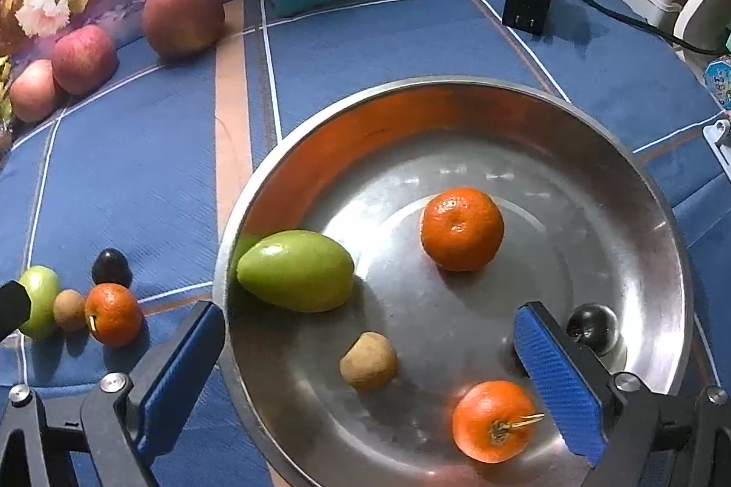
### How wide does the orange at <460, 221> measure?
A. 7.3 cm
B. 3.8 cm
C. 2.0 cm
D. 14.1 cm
B

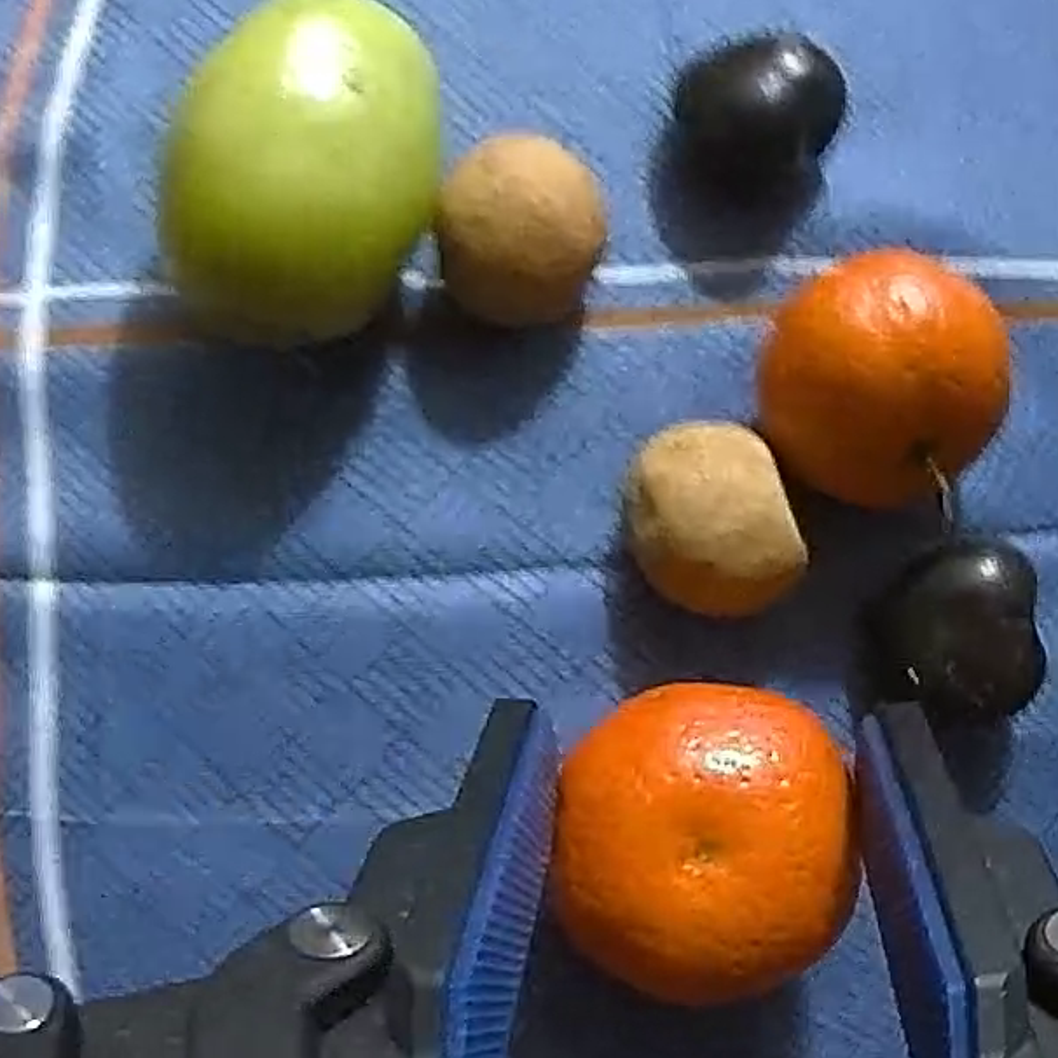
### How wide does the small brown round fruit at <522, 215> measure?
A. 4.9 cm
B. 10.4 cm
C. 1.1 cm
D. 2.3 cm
D

